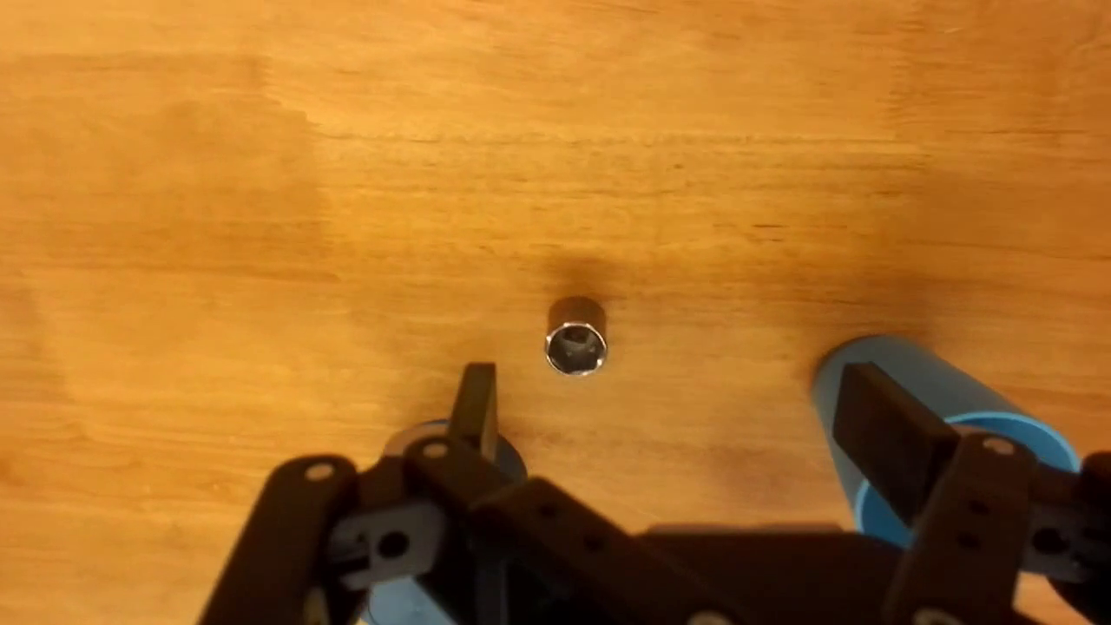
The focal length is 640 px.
Q1. Point to the small shiny socket-like cylinder, then give the depth in cm. Don't guess: give 'missing' if it isn't shown.
A1. column 575, row 336, 27.1 centimeters

